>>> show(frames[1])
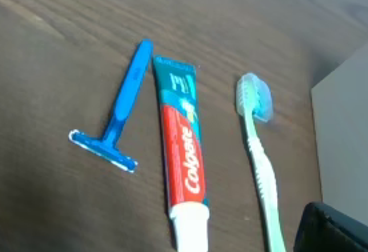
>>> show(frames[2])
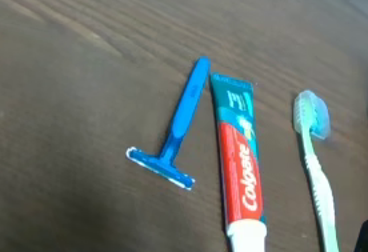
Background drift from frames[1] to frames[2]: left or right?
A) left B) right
B)
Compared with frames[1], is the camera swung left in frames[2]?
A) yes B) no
A)
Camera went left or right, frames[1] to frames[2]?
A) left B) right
A)
